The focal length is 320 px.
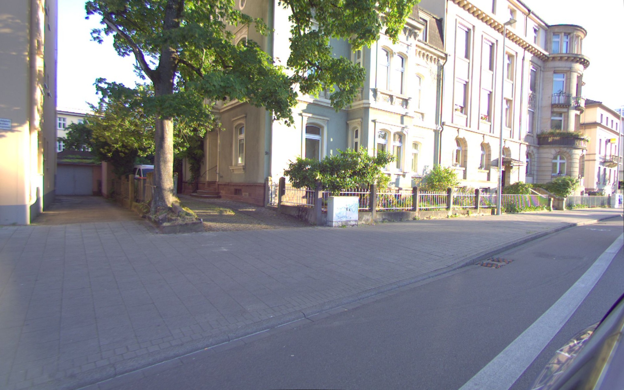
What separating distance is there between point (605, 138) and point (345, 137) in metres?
46.6

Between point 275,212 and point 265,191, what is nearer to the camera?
point 275,212

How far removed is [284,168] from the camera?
13979 mm

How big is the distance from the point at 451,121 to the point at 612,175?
41025 mm

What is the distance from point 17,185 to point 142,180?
4636 mm

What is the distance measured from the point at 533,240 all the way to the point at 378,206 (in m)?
5.00

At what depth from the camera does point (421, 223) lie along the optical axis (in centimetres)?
1200

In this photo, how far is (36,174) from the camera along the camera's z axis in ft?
32.9

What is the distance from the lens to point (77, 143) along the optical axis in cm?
3367

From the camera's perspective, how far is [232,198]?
16.1m

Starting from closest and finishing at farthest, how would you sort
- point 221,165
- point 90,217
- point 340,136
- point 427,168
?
point 90,217, point 340,136, point 221,165, point 427,168

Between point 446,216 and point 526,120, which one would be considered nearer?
point 446,216

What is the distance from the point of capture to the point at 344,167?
1147 centimetres

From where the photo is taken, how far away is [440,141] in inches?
812

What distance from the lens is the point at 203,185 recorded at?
779 inches

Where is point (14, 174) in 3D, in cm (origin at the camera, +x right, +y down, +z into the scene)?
(-711, -40, 781)

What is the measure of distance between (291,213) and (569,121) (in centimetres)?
3204

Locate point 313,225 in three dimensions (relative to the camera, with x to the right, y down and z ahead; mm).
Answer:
(183, 1049, 10298)

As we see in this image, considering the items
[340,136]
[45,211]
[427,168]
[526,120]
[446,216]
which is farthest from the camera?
[526,120]

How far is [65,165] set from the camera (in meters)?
24.3

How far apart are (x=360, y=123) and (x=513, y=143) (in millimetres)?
18525

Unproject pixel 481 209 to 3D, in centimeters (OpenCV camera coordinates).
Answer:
(894, 89, 1660)
